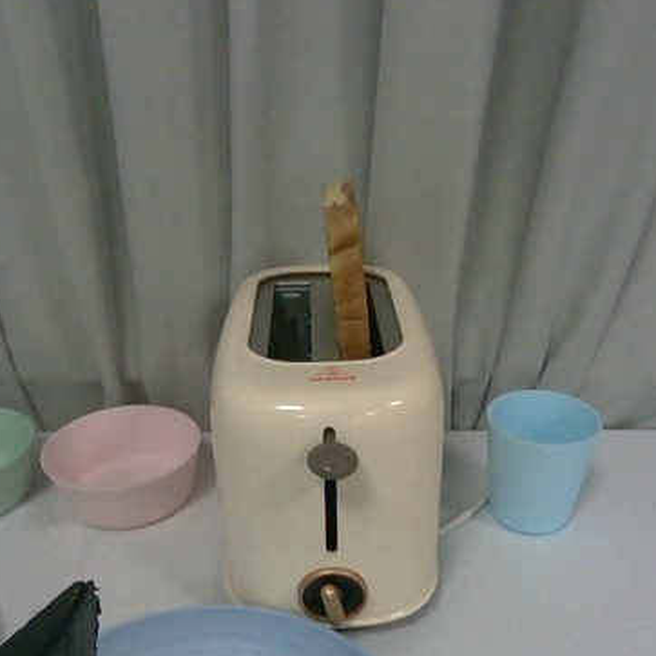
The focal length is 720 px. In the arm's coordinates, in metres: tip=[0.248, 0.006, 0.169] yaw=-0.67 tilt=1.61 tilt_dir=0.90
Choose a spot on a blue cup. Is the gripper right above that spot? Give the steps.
Blue cup: at (548, 486)
Going straight down, the gripper lands: below the picture
Offset right in the picture ≈ 0.145 m
Offset up in the picture ≈ 0.326 m
Picture right, in the arm's axes = (cos(yaw), sin(yaw)) = (cos(-0.67), sin(-0.67)) = (0.784, -0.621)
Picture up, in the arm's axes = (-sin(yaw), cos(yaw)) = (0.621, 0.784)
Move = offset right × picture right + offset up × picture up = 0.145 × (0.784, -0.621) + 0.326 × (0.621, 0.784) = (0.316, 0.166) m
New position = tip + move = (0.248, 0.006) + (0.316, 0.166) = (0.564, 0.172) m
Distance to move = √(0.316² + 0.166²) = 0.357 m
Lined up (within 0.02 m)? 0.357 ≥ 0.02, so no
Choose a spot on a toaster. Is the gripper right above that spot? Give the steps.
Toaster: at (327, 443)
Going straight down, the gripper lands: below the picture
Offset right in the picture ≈ -0.002 m
Offset up in the picture ≈ 0.224 m
Picture right, in the arm's axes = (cos(yaw), sin(yaw)) = (cos(-0.67), sin(-0.67)) = (0.784, -0.621)
Picture up, in the arm's axes = (-sin(yaw), cos(yaw)) = (0.621, 0.784)
Move = offset right × picture right + offset up × picture up = -0.002 × (0.784, -0.621) + 0.224 × (0.621, 0.784) = (0.138, 0.177) m
New position = tip + move = (0.248, 0.006) + (0.138, 0.177) = (0.386, 0.183) m
Distance to move = √(0.138² + 0.177²) = 0.224 m
Lined up (within 0.02 m)? 0.224 ≥ 0.02, so no
